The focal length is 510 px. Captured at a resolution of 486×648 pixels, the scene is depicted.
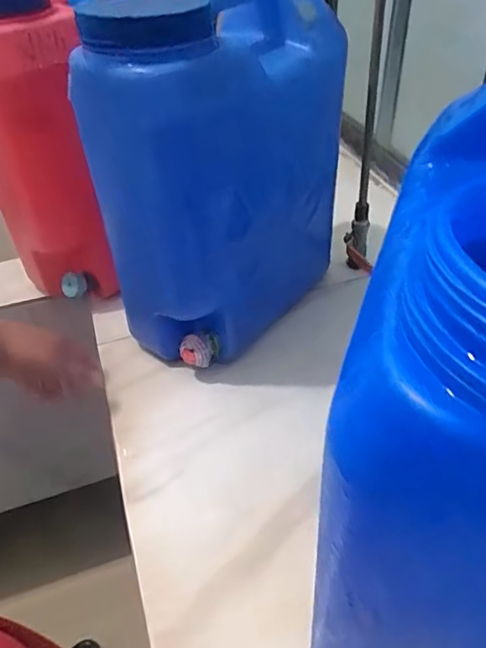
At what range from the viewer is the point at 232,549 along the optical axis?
0.516 metres

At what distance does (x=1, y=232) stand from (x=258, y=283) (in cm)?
85.3

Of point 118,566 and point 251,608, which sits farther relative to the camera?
point 118,566

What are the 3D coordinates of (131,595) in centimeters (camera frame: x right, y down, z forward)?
(-29.0, 70.4, 136.8)

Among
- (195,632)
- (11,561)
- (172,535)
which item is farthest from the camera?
(11,561)

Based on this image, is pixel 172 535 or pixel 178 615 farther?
pixel 172 535

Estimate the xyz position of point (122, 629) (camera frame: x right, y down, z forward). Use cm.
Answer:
(-30.8, 78.0, 134.9)

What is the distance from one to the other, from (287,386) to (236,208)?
0.231 meters

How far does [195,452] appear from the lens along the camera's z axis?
1.970 ft

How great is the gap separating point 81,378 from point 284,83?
0.399m

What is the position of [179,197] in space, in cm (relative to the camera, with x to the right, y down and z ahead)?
(-7.6, -15.1, 60.5)

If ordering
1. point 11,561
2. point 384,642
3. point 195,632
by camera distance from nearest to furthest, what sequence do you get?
1. point 384,642
2. point 195,632
3. point 11,561

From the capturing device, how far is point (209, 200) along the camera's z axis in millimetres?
612

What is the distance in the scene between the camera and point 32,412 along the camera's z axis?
98.4 cm

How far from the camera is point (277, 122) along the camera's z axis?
1.781 ft

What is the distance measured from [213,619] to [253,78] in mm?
499

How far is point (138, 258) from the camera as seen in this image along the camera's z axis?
0.686 meters

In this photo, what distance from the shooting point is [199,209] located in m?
0.620

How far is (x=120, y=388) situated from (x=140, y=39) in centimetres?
41.0

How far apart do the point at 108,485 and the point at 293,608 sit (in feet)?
2.615

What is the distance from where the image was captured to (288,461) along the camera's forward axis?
57.4cm

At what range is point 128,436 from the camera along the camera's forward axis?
2.025 ft

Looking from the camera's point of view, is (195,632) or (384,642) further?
(195,632)
